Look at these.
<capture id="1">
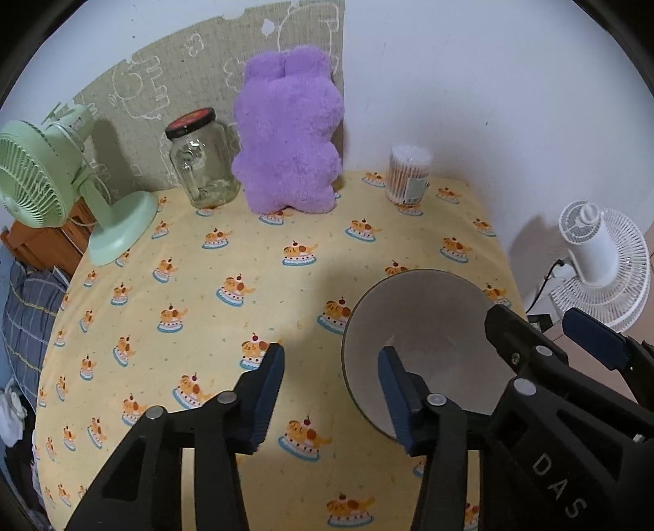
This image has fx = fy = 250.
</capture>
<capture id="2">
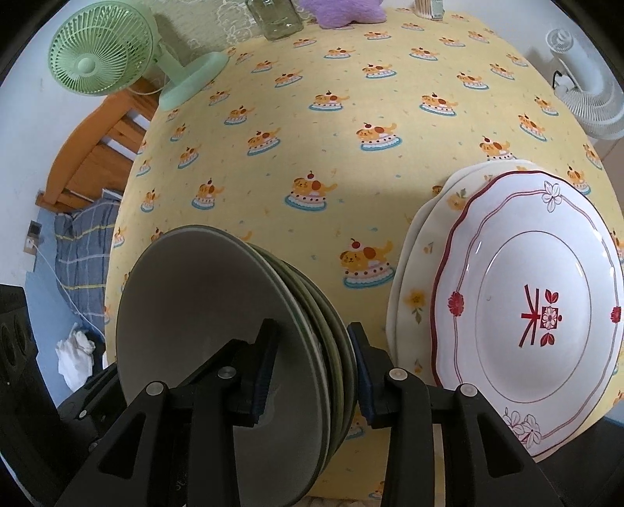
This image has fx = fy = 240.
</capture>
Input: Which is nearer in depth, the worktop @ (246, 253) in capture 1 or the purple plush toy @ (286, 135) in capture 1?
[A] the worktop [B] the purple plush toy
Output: [B] the purple plush toy
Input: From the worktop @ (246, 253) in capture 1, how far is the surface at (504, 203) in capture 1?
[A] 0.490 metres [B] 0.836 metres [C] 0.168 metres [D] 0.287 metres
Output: [A] 0.490 metres
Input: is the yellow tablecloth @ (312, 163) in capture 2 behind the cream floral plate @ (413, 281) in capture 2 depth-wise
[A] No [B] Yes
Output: [B] Yes
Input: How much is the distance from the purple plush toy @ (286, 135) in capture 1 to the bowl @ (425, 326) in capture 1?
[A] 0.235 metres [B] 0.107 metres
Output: [A] 0.235 metres
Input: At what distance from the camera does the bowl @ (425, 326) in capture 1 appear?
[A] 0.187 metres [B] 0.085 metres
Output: [A] 0.187 metres
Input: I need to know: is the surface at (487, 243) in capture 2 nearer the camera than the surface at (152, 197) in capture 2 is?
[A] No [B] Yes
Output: [B] Yes
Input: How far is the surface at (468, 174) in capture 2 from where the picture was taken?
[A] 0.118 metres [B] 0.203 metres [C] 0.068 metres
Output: [A] 0.118 metres
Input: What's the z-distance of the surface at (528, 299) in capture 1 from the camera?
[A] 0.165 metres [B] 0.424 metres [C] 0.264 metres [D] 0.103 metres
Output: [B] 0.424 metres
